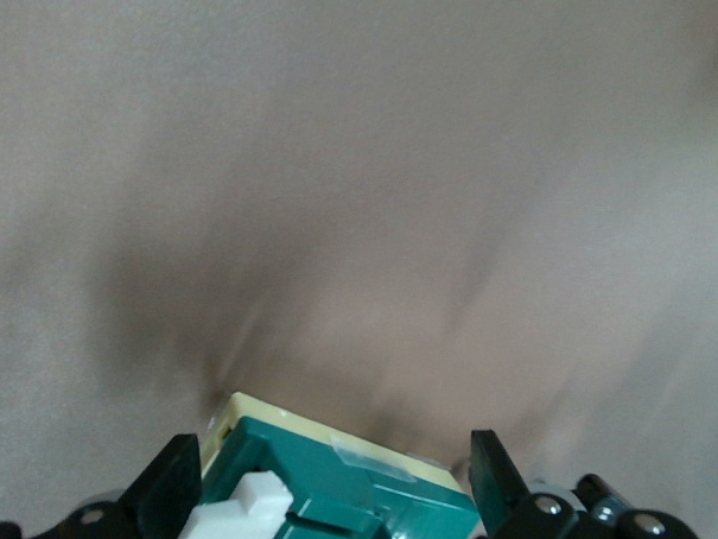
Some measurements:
which of pixel column 453, row 404 and pixel column 128, row 378 does the camera see from farther away Pixel column 453, row 404 is the farther one.
I need the actual distance from pixel column 374, row 177 to pixel column 218, row 144, not the on-screen one. In centimeters, please. It's about 5.5cm.
I need to know which is nearer the camera, pixel column 374, row 177 or pixel column 218, row 144. pixel column 218, row 144
I want to know how far pixel column 391, row 273 is from the camera. In centimeters, please. That's 18.1cm.
Distance from pixel column 453, row 404 to pixel column 391, row 273 (centimeters)? About 7.6cm.
